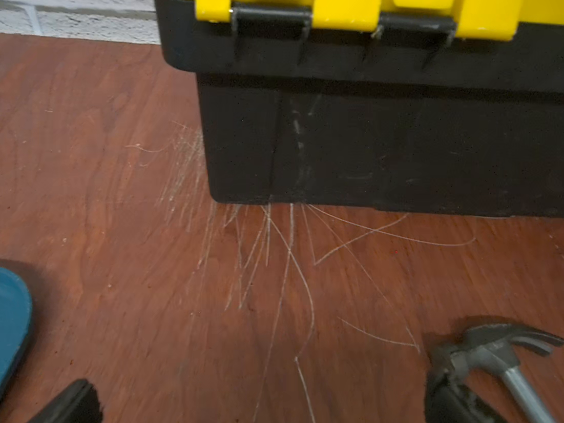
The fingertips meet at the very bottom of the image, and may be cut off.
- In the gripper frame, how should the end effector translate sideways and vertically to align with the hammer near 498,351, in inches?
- right by 4.1 in, then down by 1.6 in
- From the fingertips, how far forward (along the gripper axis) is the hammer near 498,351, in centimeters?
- 5.2 cm
